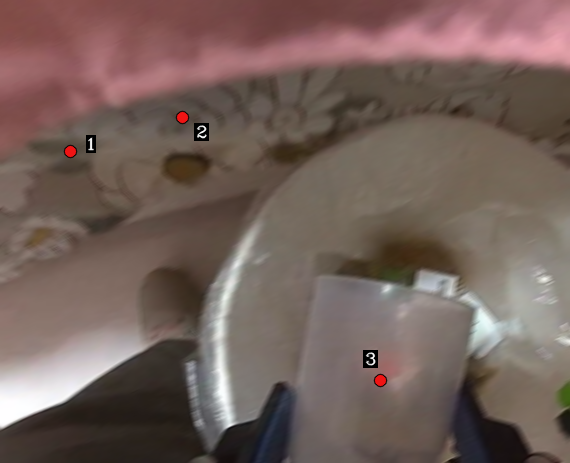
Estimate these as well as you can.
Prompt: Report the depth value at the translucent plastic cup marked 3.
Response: about 8.7 centimeters

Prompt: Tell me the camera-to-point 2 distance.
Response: about 14.1 centimeters

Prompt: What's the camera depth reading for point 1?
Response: about 14.7 centimeters

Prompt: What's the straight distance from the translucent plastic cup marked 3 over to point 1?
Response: about 15.0 centimeters

